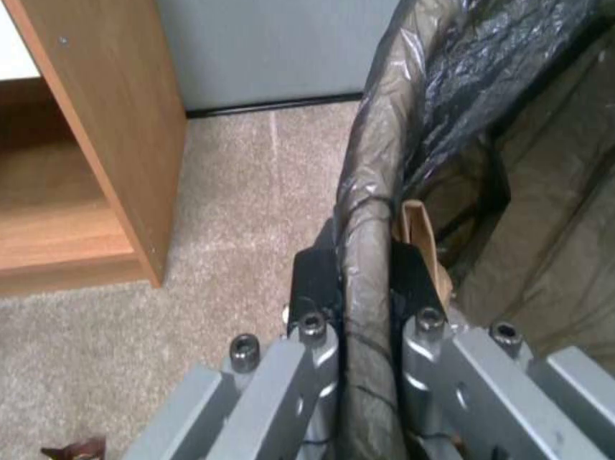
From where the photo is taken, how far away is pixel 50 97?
71.7 cm

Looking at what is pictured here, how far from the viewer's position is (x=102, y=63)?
43.6 centimetres

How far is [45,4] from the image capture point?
0.34 m

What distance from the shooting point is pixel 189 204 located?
66.2 cm

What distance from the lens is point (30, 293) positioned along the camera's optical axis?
0.59m

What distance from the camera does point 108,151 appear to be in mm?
445

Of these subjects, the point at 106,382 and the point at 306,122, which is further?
the point at 306,122

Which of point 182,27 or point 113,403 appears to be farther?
point 182,27

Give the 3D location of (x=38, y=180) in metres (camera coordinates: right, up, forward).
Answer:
(-0.451, 0.063, 0.611)

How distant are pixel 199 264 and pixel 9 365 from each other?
28.3cm

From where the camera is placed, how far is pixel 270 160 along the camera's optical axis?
68.4 cm

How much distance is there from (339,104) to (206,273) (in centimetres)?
38.0

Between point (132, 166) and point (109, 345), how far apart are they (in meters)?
0.21

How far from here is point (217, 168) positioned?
0.69 meters

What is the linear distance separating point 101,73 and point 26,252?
0.26 meters

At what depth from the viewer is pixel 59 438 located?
482 mm

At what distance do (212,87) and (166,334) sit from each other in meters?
0.36

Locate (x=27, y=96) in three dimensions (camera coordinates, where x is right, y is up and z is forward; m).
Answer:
(-0.545, 0.196, 0.708)

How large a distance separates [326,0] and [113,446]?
591mm

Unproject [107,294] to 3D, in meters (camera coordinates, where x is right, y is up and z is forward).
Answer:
(-0.322, -0.078, 0.584)
